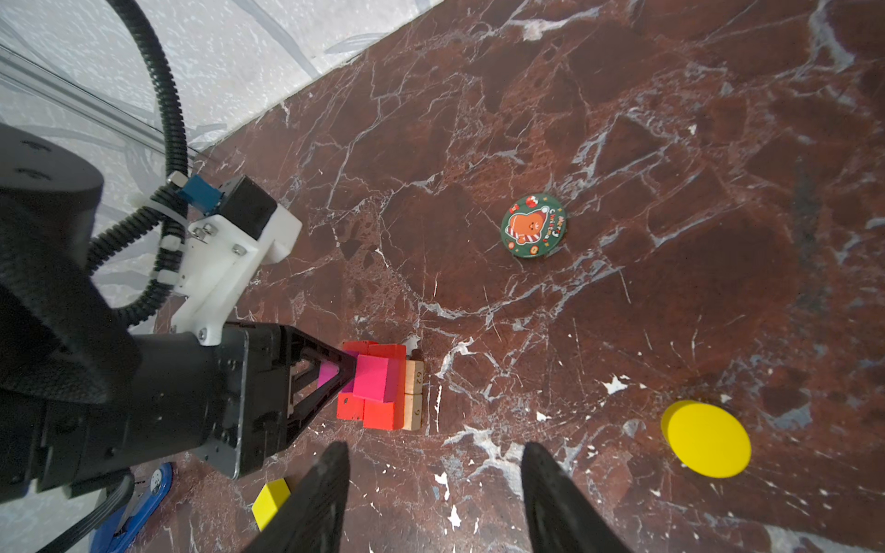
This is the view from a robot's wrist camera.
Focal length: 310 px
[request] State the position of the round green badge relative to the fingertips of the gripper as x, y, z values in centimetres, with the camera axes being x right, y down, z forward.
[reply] (7.9, -8.8, 14.4)
